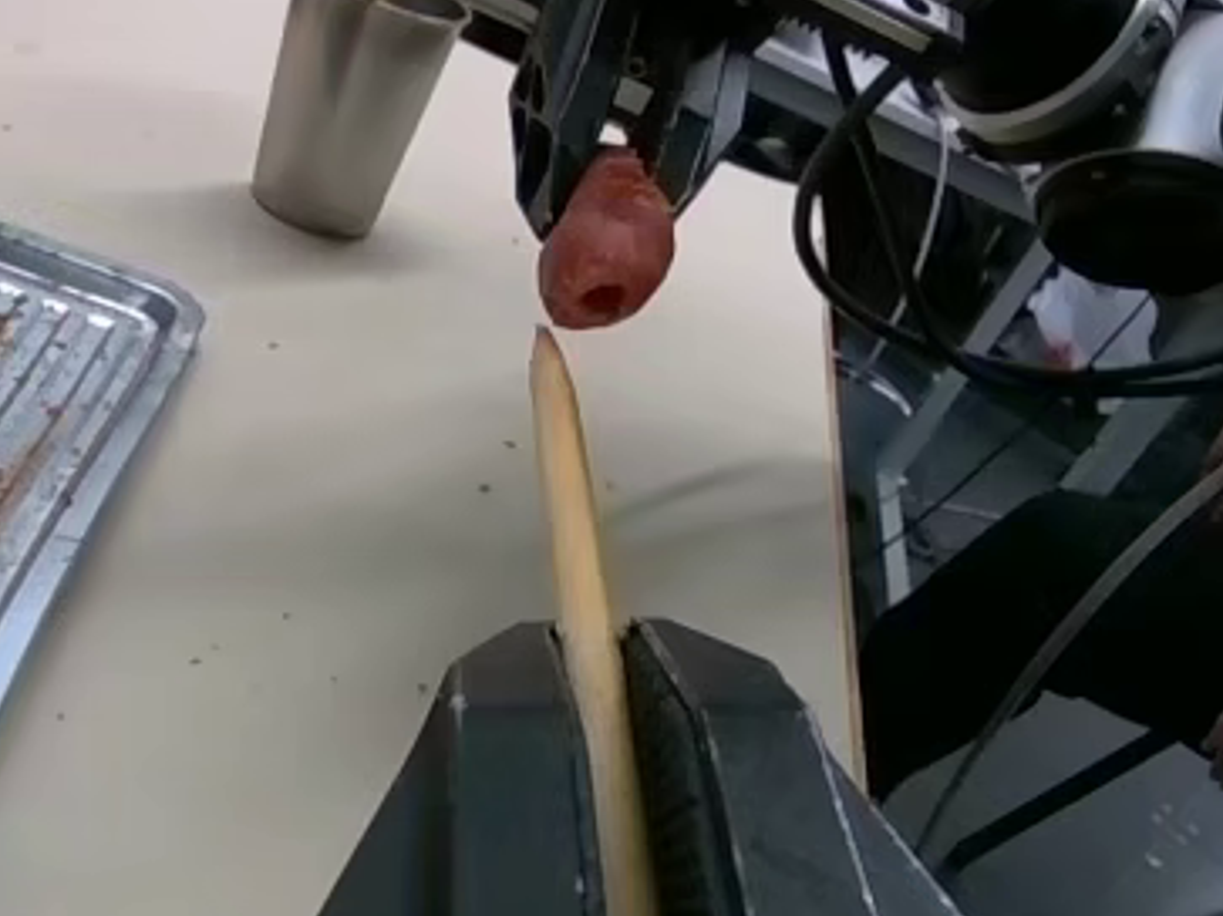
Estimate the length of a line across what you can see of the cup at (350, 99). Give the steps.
True size: about 5.0 cm
Edges: (276, 67), (415, 127)
Size in the image = sqrt((415 - 276)^2 + (127 - 67)^2) = 151 px
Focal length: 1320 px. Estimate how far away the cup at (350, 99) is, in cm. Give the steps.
Distance from the camera = focal length * true size / size in the image = 1320 * 5.0 / 151 = 43.7 cm
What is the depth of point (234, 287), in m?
0.407
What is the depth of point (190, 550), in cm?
30.0
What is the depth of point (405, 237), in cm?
48.5
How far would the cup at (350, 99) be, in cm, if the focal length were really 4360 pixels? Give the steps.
Distance from the camera = focal length * true size / size in the image = 4360 * 5.0 / 151 = 144.4 cm
